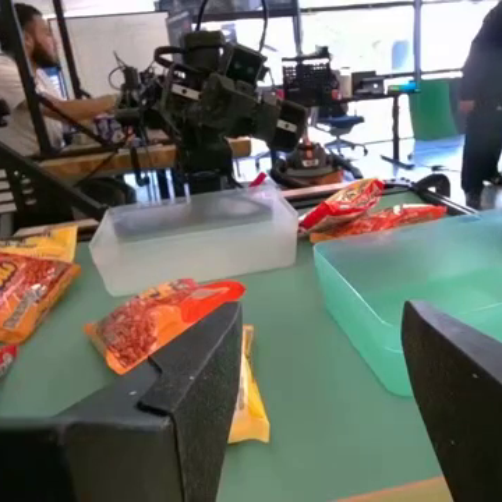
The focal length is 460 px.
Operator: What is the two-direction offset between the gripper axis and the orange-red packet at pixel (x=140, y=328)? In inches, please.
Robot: Left: 5.2 inches / down: 5.1 inches
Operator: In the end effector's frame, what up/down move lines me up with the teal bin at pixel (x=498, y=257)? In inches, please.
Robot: Down: 4.9 inches
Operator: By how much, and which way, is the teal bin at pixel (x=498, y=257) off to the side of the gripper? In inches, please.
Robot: Right: 8.5 inches
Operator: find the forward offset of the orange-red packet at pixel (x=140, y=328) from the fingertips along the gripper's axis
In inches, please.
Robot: Around 8.8 inches
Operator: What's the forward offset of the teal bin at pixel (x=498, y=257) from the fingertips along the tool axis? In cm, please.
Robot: Around 36.6 centimetres
